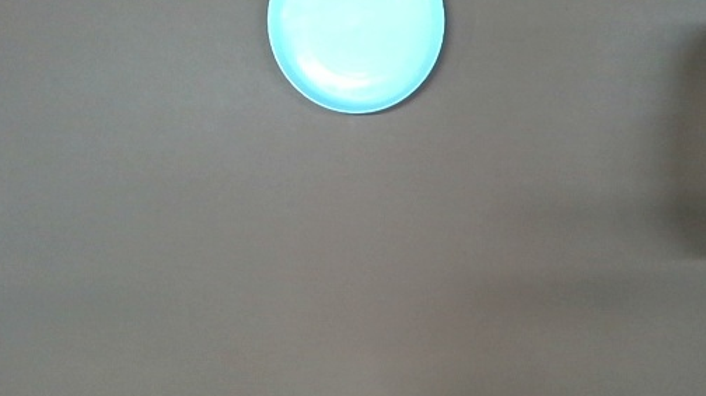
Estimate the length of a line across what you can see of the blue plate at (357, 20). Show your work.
Physical size ≈ 18.5 cm
Edge pixels: (268, 20), (444, 20)
Size in the image = 444 − 268 = 176 px
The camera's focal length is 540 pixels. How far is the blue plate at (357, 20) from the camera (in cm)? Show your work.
Depth = focal length × physical size / size in the image = 540 × 18.5 / 176 = 56.8 cm
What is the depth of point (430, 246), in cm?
61.9
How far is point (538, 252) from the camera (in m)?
0.617
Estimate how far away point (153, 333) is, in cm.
64.8
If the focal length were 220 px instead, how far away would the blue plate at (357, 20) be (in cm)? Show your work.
Depth = focal length × physical size / size in the image = 220 × 18.5 / 176 = 23.1 cm
